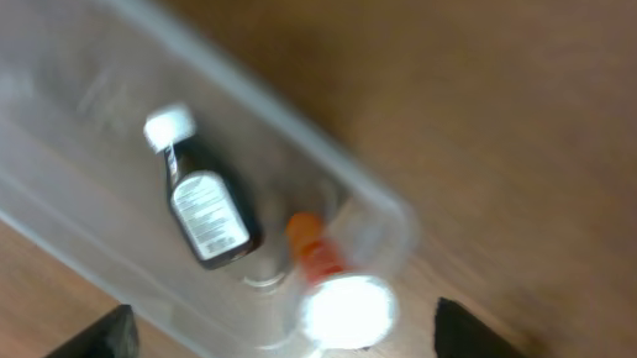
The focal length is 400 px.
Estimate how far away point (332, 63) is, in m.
0.296
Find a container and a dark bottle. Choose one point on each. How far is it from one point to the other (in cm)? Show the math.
Container: at (33, 64), depth ≈ 28.9 cm
Dark bottle: at (209, 201), depth ≈ 26.7 cm
Offset across the image ≈ 16.4 cm
Depth offset = 28.9 − 26.7 = 2.2 cm
Straight-line distance = √(offset across the image² + depth offset²) = √(16.4² + 2.2²) = 16.5 cm
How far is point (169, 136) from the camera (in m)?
0.265
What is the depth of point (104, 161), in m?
0.299
